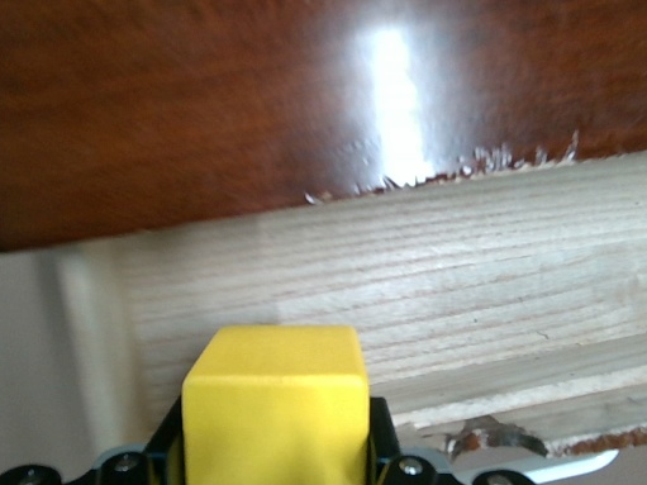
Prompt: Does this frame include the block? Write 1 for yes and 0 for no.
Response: 1

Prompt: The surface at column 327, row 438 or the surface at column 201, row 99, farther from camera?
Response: It's the surface at column 201, row 99.

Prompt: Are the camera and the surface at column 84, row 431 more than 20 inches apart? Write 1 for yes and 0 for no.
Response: 0

